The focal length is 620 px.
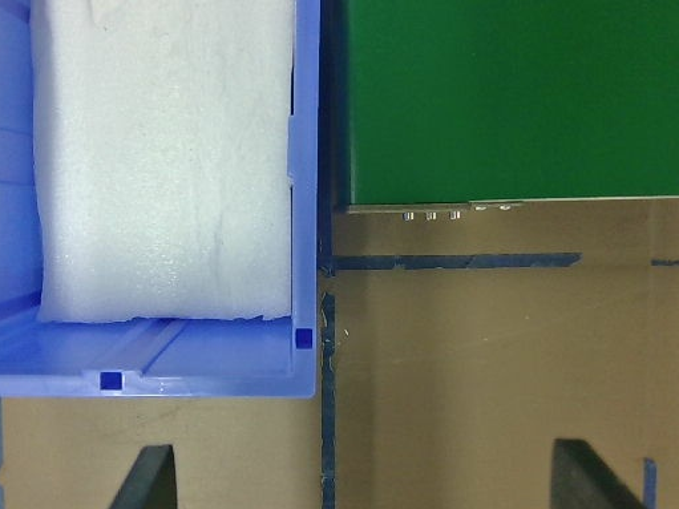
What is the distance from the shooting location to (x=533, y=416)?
0.464 meters

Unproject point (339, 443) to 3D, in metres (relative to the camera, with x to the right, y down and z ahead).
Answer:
(0.000, 0.138, 0.454)

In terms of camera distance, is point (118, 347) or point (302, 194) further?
point (118, 347)

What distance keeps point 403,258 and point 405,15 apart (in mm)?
167

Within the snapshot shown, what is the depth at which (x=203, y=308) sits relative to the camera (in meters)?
0.408

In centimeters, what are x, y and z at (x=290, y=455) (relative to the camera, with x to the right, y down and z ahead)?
(-3.6, 14.6, 45.2)

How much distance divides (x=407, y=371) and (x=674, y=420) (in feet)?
0.668

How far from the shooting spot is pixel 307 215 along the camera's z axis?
1.010 feet

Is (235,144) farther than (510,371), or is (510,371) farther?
(510,371)

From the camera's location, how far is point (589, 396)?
1.528 feet

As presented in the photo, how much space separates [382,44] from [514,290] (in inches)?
8.00

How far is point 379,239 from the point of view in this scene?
1.458ft

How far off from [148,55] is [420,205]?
0.661 feet

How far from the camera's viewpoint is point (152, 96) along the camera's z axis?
0.395 m

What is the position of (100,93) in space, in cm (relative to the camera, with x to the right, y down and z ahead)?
(-15.6, -10.5, 39.3)

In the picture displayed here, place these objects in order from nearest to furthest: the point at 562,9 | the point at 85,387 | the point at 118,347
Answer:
the point at 85,387 < the point at 118,347 < the point at 562,9

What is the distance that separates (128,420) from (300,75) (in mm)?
285

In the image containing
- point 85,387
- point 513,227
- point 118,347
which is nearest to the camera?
point 85,387

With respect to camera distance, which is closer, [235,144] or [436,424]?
[235,144]

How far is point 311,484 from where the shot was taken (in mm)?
455

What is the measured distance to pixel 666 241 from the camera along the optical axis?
0.461 meters

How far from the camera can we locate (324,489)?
17.92 inches

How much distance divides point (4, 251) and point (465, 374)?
1.053 feet
